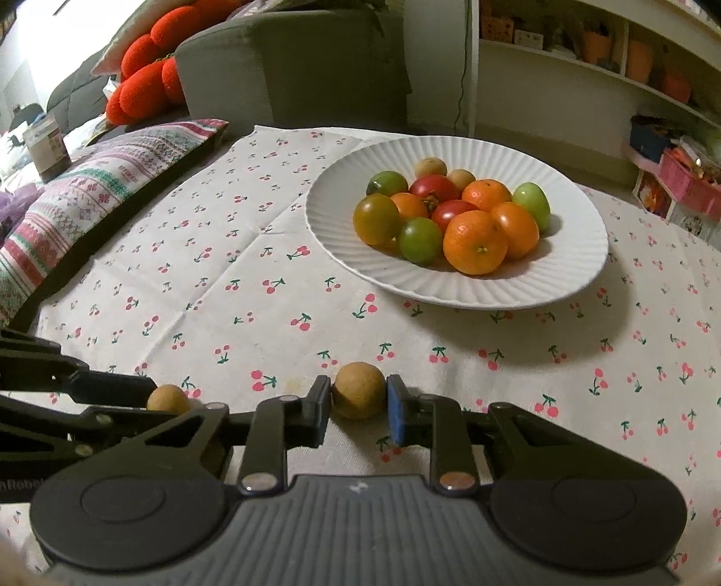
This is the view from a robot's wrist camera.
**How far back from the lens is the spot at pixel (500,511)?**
roughly 0.046 m

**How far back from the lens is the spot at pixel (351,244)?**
roughly 0.197 m

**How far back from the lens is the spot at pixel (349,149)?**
roughly 0.372 m

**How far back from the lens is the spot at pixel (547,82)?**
roughly 0.840 m

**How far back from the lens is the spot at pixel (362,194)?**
roughly 0.246 m

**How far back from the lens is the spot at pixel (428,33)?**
roughly 0.837 m

